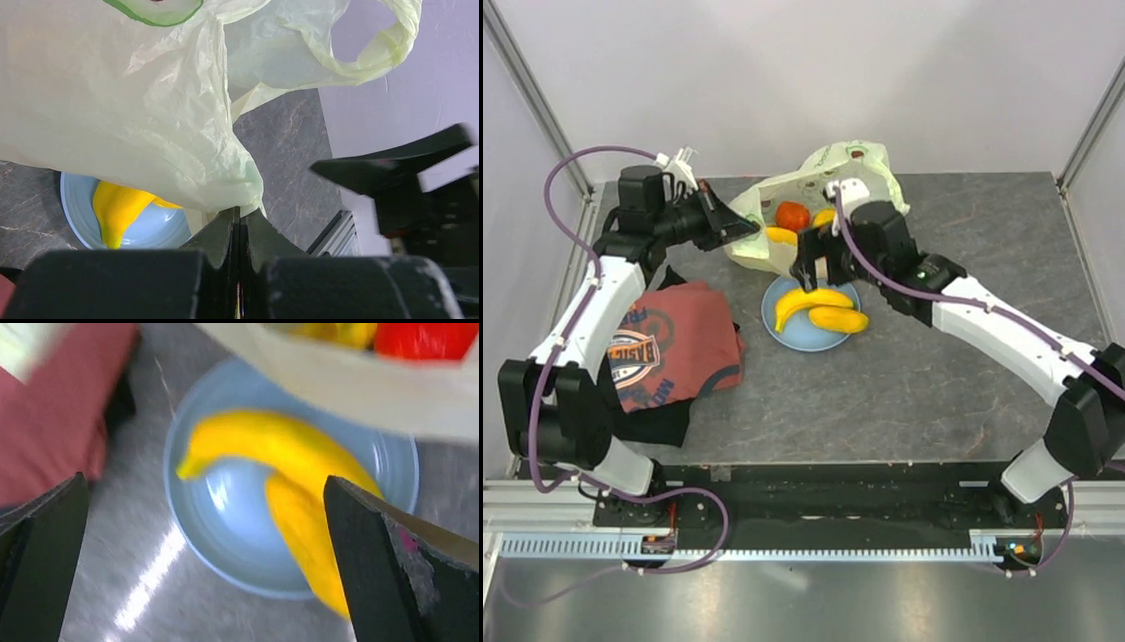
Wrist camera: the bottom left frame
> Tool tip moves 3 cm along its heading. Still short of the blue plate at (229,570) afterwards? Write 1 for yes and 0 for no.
1
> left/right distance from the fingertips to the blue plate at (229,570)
Right 1.7 cm.
